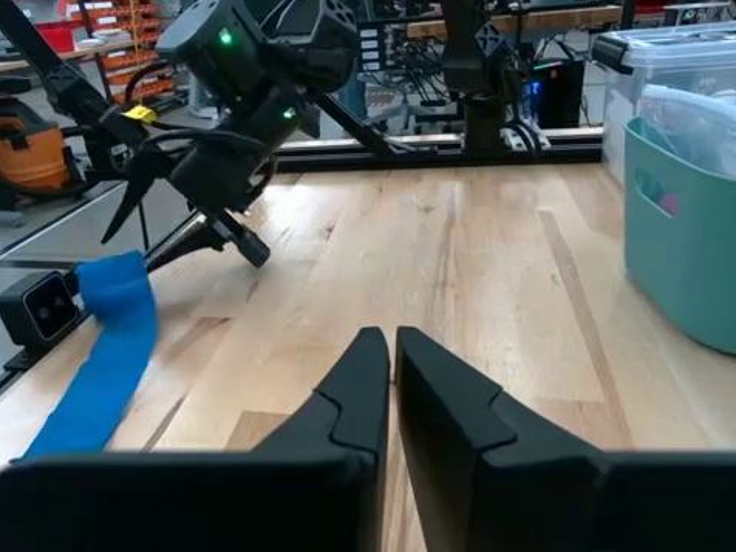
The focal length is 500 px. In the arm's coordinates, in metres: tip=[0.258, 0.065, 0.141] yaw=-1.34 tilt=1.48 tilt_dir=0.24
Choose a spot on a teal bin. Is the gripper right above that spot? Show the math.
Teal bin: pixel (732, 251)
Going straight down, the gripper lands: below the picture
Error right in the picture: about 0.208 m
Error up in the picture: about 0.173 m
Picture right, in the arm's axes = (cos(yaw), sin(yaw)) = (cos(-1.34), sin(-1.34)) = (0.229, -0.973)
Picture up, in the arm's axes = (-sin(yaw), cos(yaw)) = (0.973, 0.229)
Move = error right * picture right + error up * picture up = 0.208 * (0.229, -0.973) + 0.173 * (0.973, 0.229) = (0.216, -0.163) m
New position = tip + move = (0.258, 0.065) + (0.216, -0.163) = (0.474, -0.098) m
Distance to move = sqrt(0.216^2 + (-0.163)^2) = 0.271 m
Lined up (within 0.02 m)? 0.271 >= 0.02, so no
